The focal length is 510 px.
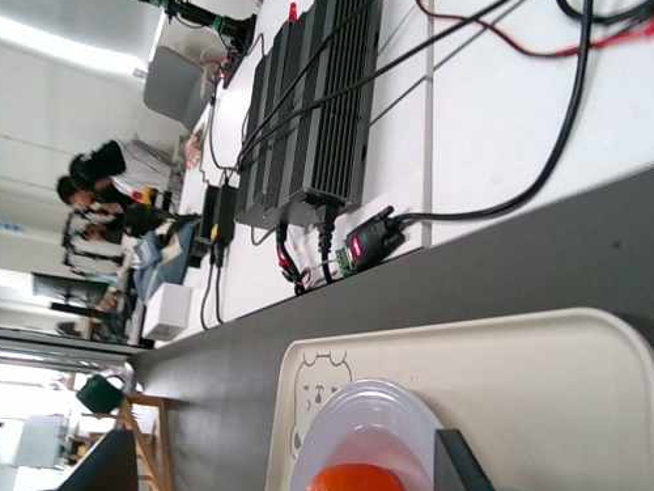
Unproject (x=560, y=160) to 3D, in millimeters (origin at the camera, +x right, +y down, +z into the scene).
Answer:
(131, -48, 290)

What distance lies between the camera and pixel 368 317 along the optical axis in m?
0.42

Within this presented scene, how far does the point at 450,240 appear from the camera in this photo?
1.152 feet

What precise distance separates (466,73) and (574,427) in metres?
0.27

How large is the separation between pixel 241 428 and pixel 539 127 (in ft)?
1.60

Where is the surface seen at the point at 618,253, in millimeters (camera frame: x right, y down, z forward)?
(135, 4, 237)

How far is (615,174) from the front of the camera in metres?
0.26

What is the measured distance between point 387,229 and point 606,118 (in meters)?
0.18

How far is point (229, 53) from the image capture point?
117.9 centimetres

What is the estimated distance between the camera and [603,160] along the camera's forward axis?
26.5 centimetres

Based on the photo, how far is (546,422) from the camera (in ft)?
0.80

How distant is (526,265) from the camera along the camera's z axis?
11.18 inches

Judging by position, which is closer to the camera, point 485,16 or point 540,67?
point 540,67

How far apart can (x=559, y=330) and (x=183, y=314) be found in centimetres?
94.1

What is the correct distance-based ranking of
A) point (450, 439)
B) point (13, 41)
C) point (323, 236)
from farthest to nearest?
1. point (13, 41)
2. point (323, 236)
3. point (450, 439)

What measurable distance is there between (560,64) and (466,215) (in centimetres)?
10.4

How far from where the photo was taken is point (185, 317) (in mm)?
1082

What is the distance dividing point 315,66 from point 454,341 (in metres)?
0.32

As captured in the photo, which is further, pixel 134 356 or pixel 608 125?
pixel 134 356

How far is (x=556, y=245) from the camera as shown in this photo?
26.9cm

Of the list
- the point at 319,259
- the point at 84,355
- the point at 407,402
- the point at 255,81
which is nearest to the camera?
the point at 407,402

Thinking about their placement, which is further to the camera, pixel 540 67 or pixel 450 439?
pixel 540 67

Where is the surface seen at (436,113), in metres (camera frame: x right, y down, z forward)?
(0.087, -0.105, 0.412)
